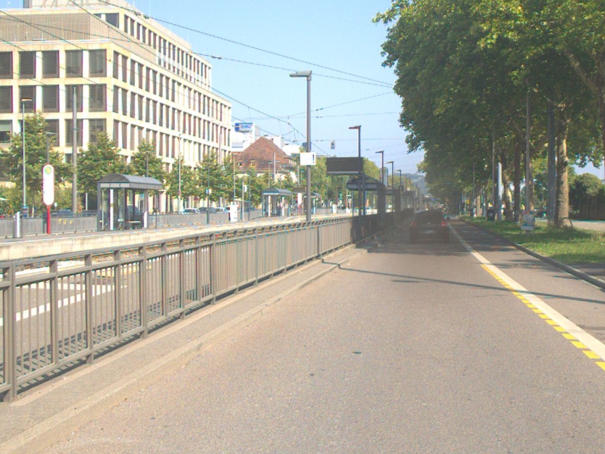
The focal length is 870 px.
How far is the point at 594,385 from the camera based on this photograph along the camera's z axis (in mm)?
7718

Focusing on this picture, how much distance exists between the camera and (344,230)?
28748 millimetres

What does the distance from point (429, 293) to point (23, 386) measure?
10.3 m

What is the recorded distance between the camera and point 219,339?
957cm

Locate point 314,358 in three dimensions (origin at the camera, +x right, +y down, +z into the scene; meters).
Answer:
(0.12, 1.29, 8.98)

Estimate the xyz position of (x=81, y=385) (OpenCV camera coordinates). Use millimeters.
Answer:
(-1759, 1194, 6964)

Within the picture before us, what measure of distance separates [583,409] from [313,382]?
2.29m

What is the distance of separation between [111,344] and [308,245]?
12.8 m

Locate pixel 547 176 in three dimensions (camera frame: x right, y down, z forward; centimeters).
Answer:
(1453, -284, 5083)

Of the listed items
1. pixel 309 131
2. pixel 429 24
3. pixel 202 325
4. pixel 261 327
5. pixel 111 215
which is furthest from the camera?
pixel 111 215

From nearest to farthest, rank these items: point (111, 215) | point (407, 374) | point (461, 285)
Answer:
point (407, 374) < point (461, 285) < point (111, 215)

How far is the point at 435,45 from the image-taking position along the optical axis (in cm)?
3008

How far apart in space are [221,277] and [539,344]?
446cm

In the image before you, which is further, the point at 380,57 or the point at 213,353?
the point at 380,57

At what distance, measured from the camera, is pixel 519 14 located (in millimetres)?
25268

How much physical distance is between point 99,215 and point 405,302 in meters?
35.0

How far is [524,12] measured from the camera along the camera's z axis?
84.6 ft

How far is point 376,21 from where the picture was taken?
33.4m

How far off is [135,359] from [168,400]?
3.87 feet

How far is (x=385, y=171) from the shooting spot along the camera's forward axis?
57.0 m

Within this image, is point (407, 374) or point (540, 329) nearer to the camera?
point (407, 374)

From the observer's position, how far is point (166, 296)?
9768 mm

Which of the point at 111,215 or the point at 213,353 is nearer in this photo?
the point at 213,353
